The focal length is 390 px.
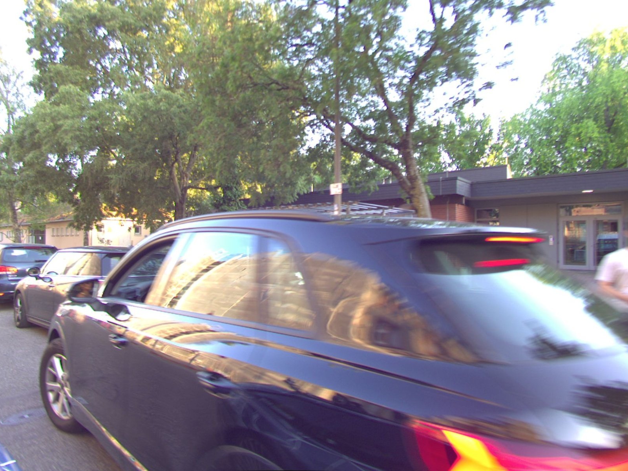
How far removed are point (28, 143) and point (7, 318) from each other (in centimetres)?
1074

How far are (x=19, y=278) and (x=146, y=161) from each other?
654 centimetres

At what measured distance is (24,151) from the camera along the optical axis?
14121 millimetres

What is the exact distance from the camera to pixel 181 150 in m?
14.6

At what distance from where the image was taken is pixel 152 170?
1289 centimetres

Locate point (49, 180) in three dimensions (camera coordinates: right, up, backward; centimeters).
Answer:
(-1011, 198, -1352)

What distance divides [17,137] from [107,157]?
10.5ft

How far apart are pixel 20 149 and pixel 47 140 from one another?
2.68 m

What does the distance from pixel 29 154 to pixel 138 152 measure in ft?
20.8

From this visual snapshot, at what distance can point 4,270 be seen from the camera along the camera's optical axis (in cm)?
779

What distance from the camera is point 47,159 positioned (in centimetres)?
1247

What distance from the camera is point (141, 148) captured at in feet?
40.0

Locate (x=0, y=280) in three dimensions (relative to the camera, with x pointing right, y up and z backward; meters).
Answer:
(-6.91, -0.95, -7.77)

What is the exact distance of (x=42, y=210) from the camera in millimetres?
28800

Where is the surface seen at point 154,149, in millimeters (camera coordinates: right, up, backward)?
(-5653, 2780, -12554)

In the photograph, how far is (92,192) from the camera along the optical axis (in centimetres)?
1538

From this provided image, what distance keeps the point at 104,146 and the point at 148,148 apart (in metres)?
4.03

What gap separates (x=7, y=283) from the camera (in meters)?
7.82
